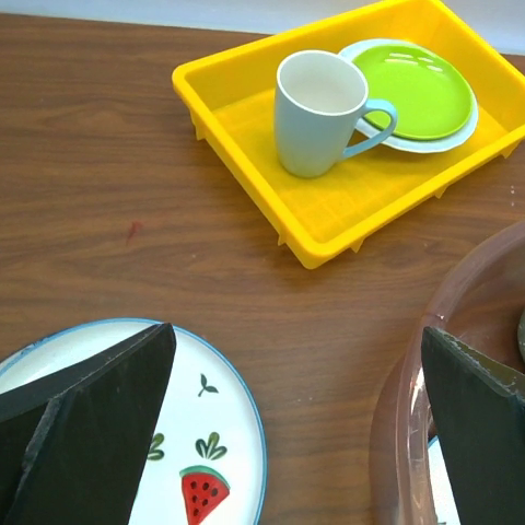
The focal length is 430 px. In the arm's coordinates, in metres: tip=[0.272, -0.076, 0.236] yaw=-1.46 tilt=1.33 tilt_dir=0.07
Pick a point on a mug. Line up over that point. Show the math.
Mug: pixel (321, 98)
Going straight down, the gripper lands at: (261, 425)
Error right in the picture ≈ 0.035 m
Error up in the picture ≈ 0.287 m
Picture right, in the arm's axes = (cos(yaw), sin(yaw)) = (cos(-1.46), sin(-1.46)) = (0.111, -0.994)
Picture up, in the arm's axes = (-sin(yaw), cos(yaw)) = (0.994, 0.111)
Move = error right × picture right + error up × picture up = 0.035 × (0.111, -0.994) + 0.287 × (0.994, 0.111) = (0.289, -0.003) m
Target = tip + move = (0.272, -0.076) + (0.289, -0.003) = (0.561, -0.079) m
Length of the move = √(0.289² + (-0.003)²) = 0.289 m
Already lined up (within 0.02 m)? 0.289 ≥ 0.02, so no
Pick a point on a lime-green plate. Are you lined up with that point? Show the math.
Lime-green plate: pixel (426, 88)
Going straight down, the gripper lands at: (261, 425)
Error right in the picture ≈ 0.167 m
Error up in the picture ≈ 0.374 m
Picture right, in the arm's axes = (cos(yaw), sin(yaw)) = (cos(-1.46), sin(-1.46)) = (0.111, -0.994)
Picture up, in the arm's axes = (-sin(yaw), cos(yaw)) = (0.994, 0.111)
Move = error right × picture right + error up × picture up = 0.167 × (0.111, -0.994) + 0.374 × (0.994, 0.111) = (0.390, -0.124) m
Target = tip + move = (0.272, -0.076) + (0.390, -0.124) = (0.662, -0.200) m
Length of the move = √(0.390² + (-0.124)²) = 0.409 m
Lined up (within 0.02 m)? 0.409 ≥ 0.02, so no
